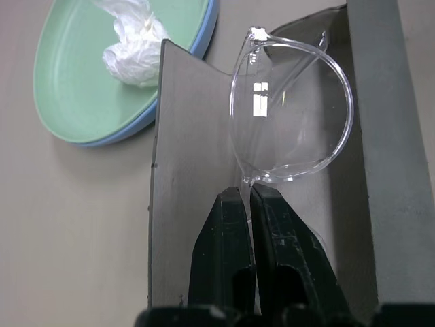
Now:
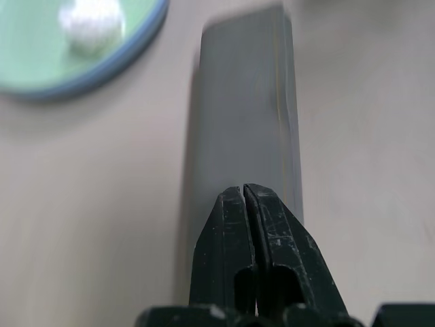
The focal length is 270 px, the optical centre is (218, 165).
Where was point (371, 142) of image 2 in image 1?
out of view
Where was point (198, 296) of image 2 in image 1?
on the gripper
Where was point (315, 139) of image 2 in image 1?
out of view
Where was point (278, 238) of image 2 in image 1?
on the gripper
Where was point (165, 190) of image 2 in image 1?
hidden
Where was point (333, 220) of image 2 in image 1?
out of view
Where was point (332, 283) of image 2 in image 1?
on the gripper
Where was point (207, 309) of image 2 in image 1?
on the gripper
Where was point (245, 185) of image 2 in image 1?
on the gripper
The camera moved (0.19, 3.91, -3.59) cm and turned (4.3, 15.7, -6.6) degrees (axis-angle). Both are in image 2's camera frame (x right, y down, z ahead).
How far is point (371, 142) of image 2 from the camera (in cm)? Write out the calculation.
Match in image 1: out of view, so can't triangulate
Depth by eye ≈ 14.8 cm
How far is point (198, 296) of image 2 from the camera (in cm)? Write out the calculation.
Match in image 1: it moves with the camera, so can't triangulate
Depth by eye ≈ 5.6 cm
